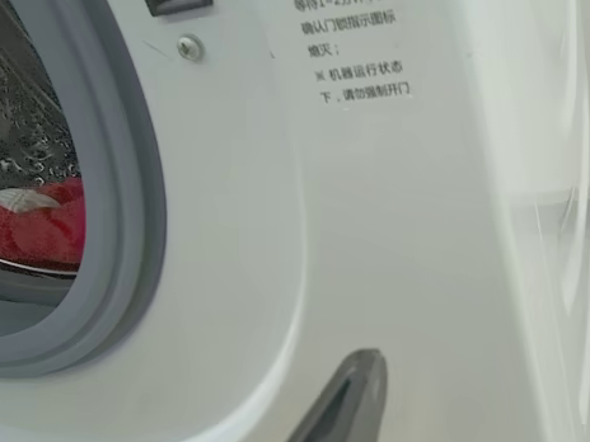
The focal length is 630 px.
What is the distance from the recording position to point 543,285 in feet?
0.832

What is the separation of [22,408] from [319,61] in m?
0.293

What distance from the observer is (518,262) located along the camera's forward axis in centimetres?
21.7

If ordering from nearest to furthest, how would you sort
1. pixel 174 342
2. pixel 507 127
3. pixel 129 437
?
pixel 507 127 → pixel 174 342 → pixel 129 437

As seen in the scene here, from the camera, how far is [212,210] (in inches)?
10.68

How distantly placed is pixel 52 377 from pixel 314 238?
0.665 ft

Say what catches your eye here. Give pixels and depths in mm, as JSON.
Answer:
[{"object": "grey seal", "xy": [113, 174], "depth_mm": 276}]

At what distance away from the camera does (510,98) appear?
215 mm

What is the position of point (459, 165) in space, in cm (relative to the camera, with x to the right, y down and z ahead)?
(5.1, -1.9, 20.3)

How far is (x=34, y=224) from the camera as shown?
1.395ft

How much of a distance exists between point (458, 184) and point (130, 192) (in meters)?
0.133

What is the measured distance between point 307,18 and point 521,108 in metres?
0.085

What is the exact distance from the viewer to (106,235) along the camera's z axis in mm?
294

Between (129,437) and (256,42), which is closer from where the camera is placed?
(256,42)

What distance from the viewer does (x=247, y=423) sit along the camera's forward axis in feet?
1.018

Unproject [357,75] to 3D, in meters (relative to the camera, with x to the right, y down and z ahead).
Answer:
(0.019, -0.043, 0.203)

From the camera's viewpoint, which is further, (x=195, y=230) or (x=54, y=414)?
(x=54, y=414)

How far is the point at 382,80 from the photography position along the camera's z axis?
0.201m
